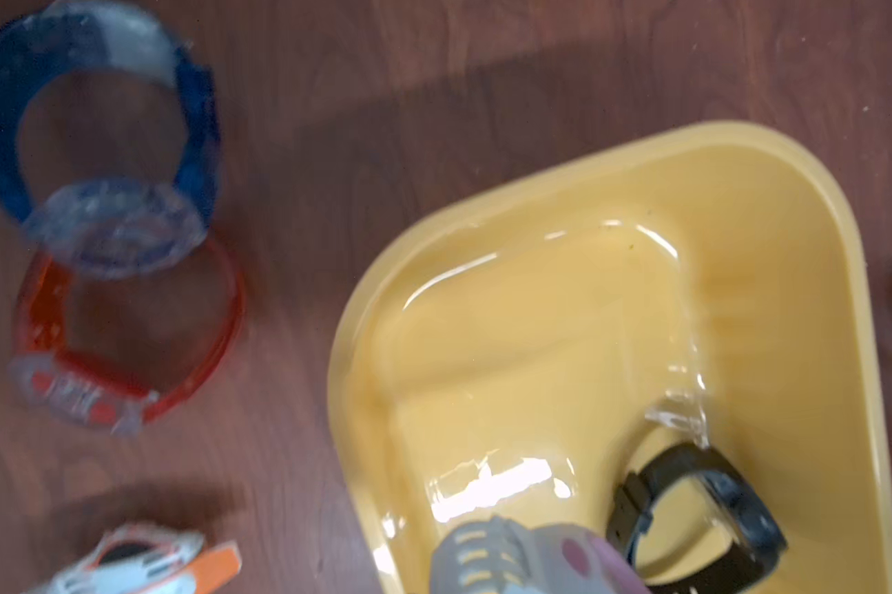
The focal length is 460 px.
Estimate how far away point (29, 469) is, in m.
0.179
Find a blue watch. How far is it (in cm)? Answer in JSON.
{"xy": [118, 228], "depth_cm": 13.5}
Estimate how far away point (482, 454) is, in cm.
20.0
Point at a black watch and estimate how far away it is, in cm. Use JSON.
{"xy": [747, 564], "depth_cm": 19.4}
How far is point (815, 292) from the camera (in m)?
0.158
